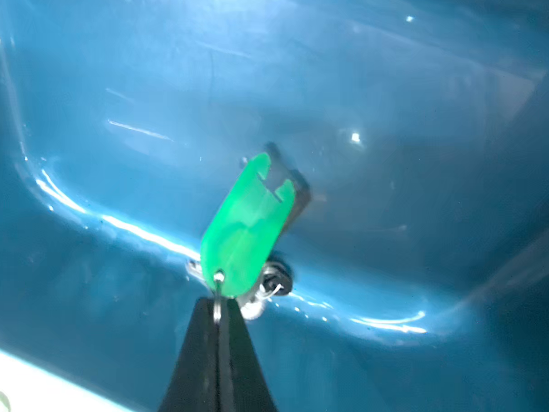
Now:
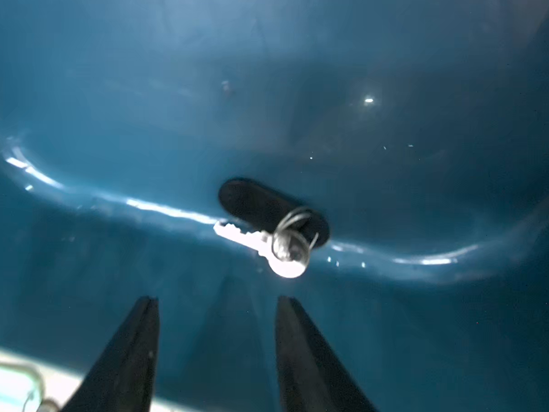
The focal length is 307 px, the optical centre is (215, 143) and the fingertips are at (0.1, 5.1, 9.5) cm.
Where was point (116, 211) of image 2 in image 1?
[119, 235]
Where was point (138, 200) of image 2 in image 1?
[141, 229]
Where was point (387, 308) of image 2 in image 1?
[343, 362]
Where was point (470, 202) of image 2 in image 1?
[422, 276]
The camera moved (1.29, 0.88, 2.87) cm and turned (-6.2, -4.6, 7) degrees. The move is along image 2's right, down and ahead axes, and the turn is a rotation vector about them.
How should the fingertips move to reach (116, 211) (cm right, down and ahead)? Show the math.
Same point in image 1: (119, 235)
Lens distortion: small
Corrected for the turn = (119, 235) rotated by (6.2, 4.6, -7) degrees = (157, 207)
Parallax in x = 157 - 116 = 41 px
Pixels from centre = 157 - 215 = -58 px
Depth = (focal length · move right - pixels from centre · move ahead) / parallax = (307 · 1.29 - (-58) · 2.87) / 41 = (396.03 - (-166.46)) / 41 = 562.49 / 41 = 13.7 cm
Right of the camera ≈ -4.5 cm
Down from the camera ≈ 2.8 cm
Offset = (right, down, depth) - fingertips = (-4.5, 2.8, 13.7) - (0.1, 5.1, 9.5) = (-4.6, -2.3, 4.2) cm
Between the fingers? no
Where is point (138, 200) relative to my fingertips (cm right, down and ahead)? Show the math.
Same point in image 1: (141, 229)
Lens distortion: small
Corrected for the turn = (141, 229) rotated by (6.2, 4.6, -7) degrees = (177, 200)
Parallax in x = 177 - 138 = 39 px
Pixels from centre = 177 - 215 = -38 px
Depth = (focal length · move right - pixels from centre · move ahead) / parallax = (307 · 1.29 - (-38) · 2.87) / 39 = (396.03 - (-109.06)) / 39 = 505.09 / 39 = 13.0 cm
Right of the camera ≈ -3.2 cm
Down from the camera ≈ 2.2 cm
Offset = (right, down, depth) - fingertips = (-3.2, 2.2, 13.0) - (0.1, 5.1, 9.5) = (-3.3, -2.9, 3.5) cm
Between the fingers? no
